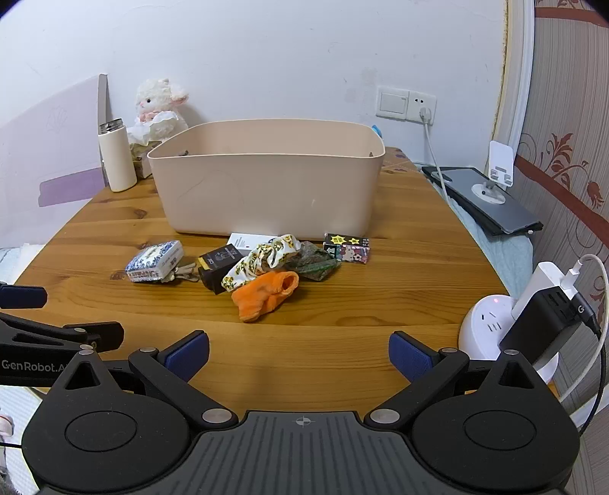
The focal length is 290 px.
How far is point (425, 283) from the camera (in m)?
0.304
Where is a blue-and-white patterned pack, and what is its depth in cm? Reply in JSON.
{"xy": [155, 261], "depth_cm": 26.9}
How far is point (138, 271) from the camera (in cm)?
28.0
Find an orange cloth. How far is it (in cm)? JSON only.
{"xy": [267, 294], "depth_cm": 25.6}
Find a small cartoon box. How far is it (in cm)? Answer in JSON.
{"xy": [347, 248], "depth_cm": 31.8}
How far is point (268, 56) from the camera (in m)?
0.580
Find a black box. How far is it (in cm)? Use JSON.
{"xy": [221, 265], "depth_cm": 27.5}
